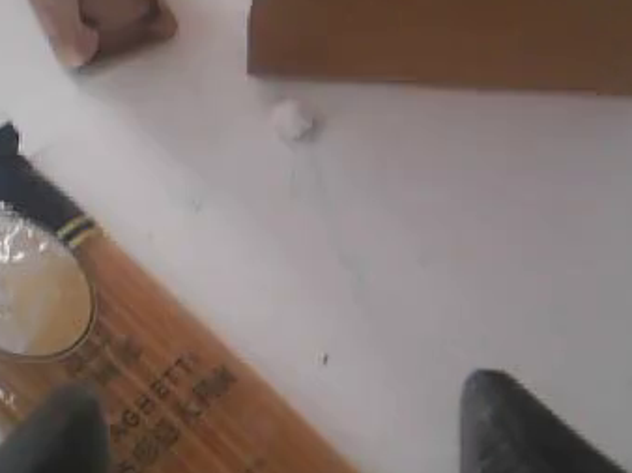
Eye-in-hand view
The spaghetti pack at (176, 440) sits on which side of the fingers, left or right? left
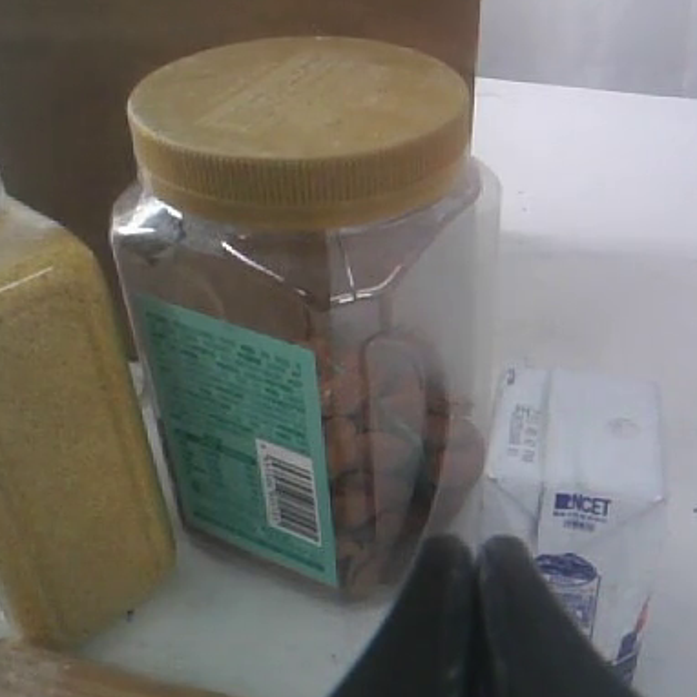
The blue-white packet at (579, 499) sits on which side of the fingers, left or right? right
